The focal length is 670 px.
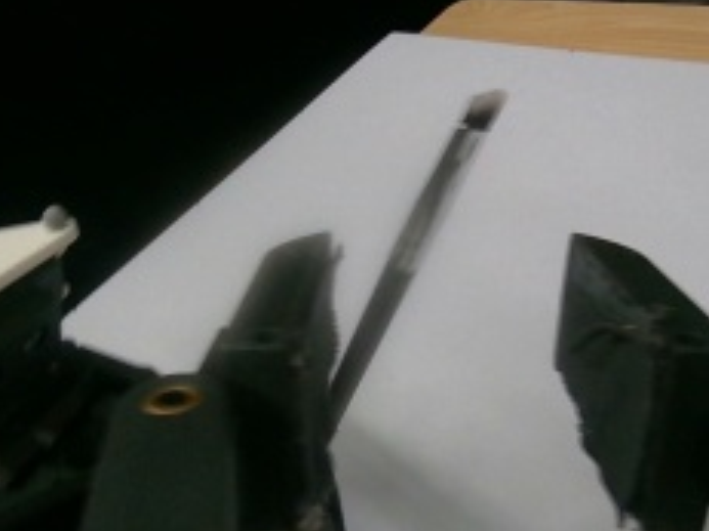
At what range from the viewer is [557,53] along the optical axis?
494mm

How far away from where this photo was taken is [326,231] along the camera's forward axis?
0.459 meters

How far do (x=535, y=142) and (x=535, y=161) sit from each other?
0.063ft

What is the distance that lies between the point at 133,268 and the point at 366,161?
0.656 feet

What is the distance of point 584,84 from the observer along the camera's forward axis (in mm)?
454

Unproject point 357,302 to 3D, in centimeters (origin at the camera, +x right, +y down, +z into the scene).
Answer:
(0.2, 2.2, 39.8)

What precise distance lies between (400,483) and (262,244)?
0.737ft

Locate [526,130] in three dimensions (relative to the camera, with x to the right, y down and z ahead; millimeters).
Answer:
(117, -91, 445)

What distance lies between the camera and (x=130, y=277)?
1.706 feet

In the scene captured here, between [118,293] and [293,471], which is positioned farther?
[118,293]

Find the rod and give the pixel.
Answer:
(425, 222)

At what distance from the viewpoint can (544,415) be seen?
0.299 meters

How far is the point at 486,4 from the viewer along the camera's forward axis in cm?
63.7

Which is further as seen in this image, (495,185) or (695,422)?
(495,185)

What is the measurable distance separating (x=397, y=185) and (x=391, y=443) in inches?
7.79

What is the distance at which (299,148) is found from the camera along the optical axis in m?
0.550

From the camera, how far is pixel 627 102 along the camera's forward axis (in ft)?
1.385

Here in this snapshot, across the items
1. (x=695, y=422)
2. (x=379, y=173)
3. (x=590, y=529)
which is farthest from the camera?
(x=379, y=173)
